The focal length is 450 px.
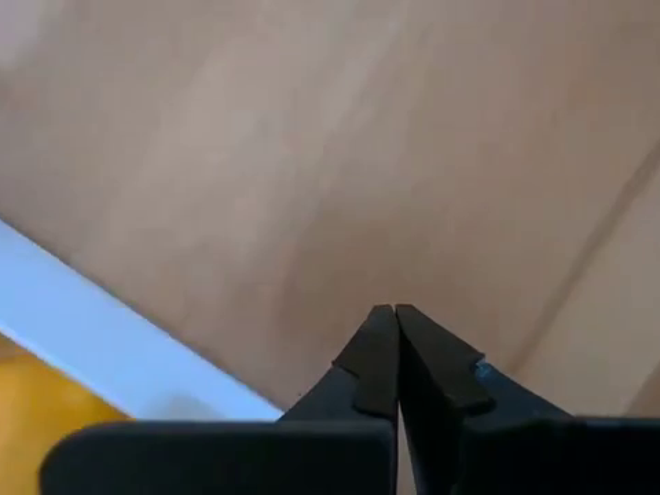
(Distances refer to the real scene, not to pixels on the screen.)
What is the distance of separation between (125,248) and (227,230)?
1.29 inches

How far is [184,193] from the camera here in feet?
0.473

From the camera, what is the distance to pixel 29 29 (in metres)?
0.140

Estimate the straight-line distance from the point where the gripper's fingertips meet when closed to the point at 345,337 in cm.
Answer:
4.2

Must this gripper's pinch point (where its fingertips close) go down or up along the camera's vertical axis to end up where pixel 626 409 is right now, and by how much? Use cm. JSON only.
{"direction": "down", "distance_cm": 3.8}

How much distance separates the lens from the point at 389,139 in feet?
0.476

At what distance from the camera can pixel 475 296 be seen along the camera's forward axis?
0.149 meters

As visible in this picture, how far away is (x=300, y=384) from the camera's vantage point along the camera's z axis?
0.149 metres

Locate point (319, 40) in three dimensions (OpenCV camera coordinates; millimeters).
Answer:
(-3, -66, 143)

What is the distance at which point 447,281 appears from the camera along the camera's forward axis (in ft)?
0.487

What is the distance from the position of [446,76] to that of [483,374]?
0.108m

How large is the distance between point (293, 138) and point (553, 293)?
0.336 ft

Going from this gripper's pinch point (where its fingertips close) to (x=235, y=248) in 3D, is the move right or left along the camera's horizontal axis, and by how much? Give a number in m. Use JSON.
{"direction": "left", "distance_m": 0.045}

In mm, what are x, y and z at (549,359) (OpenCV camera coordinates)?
(77, 39, 151)

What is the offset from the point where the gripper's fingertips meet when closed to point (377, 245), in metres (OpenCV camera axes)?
(0.001, -0.021, 0.038)

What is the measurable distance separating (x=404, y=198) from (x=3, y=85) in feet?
0.426

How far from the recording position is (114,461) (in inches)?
1.41

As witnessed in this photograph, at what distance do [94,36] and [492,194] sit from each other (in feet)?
0.447

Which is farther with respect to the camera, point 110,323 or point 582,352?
point 582,352

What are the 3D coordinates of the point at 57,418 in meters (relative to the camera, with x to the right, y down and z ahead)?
(-0.083, 0.052, 0.138)

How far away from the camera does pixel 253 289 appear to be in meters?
0.147

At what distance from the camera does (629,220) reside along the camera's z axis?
14.9cm

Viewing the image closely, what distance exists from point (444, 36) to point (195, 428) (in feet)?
0.474
